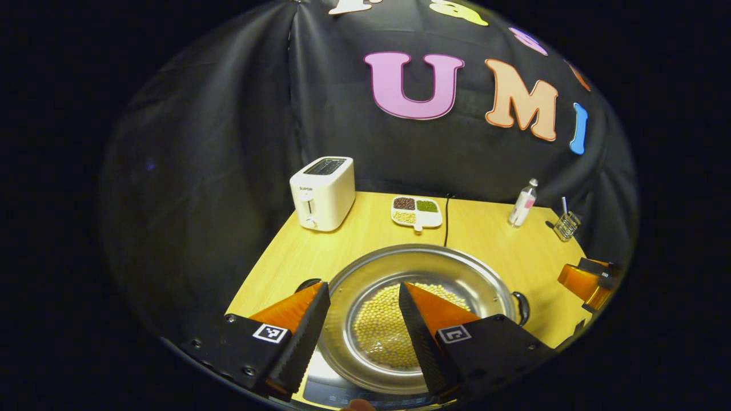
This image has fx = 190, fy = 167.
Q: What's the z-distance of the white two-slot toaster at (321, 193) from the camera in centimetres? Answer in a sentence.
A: The white two-slot toaster at (321, 193) is at a depth of 43.0 cm.
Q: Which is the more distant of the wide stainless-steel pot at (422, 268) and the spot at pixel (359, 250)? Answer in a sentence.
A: Of the pair the wide stainless-steel pot at (422, 268) and the spot at pixel (359, 250), the one farther out is the spot at pixel (359, 250).
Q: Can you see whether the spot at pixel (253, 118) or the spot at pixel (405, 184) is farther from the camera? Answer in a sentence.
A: Measured from the camera, the farther of the spot at pixel (253, 118) and the spot at pixel (405, 184) is the spot at pixel (405, 184).
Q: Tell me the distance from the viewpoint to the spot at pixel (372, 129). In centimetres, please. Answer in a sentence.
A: The spot at pixel (372, 129) appears at a camera distance of 60.8 cm.
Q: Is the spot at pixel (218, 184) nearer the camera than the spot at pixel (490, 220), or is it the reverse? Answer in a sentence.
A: Between the spot at pixel (218, 184) and the spot at pixel (490, 220), the one more in the foreground is the spot at pixel (218, 184).
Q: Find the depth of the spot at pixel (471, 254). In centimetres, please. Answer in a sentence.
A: The distance between the camera and the spot at pixel (471, 254) comes out to 41.5 cm.
